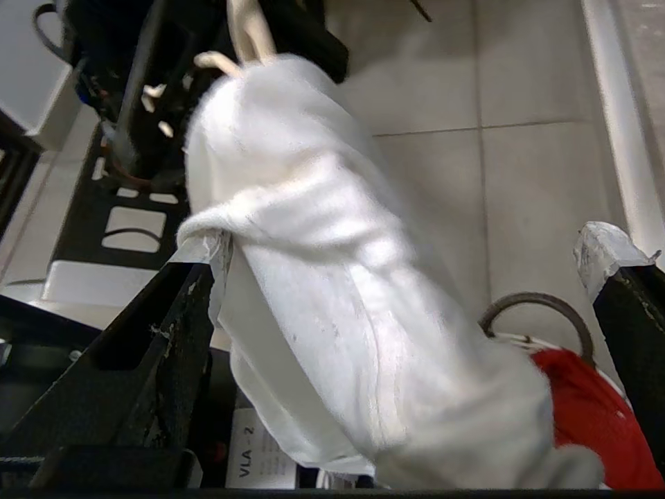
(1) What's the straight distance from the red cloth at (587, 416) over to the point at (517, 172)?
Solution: 0.632 metres.
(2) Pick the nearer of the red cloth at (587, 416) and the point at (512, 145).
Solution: The red cloth at (587, 416).
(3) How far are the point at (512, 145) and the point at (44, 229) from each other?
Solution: 1.203 metres.
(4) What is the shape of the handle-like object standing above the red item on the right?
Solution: A curved arch.
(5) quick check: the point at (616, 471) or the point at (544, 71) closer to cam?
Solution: The point at (616, 471).
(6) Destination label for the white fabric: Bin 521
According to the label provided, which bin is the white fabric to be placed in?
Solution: Bin 521.
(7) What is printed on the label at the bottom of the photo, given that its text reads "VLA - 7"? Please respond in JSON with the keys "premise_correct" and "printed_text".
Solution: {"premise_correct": false, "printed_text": "VLA - 2"}
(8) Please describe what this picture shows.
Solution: A large piece of white fabric hangs in front of the camera between two dark gripper jaws, with a light tiled floor, dark equipment and a red item in the background.
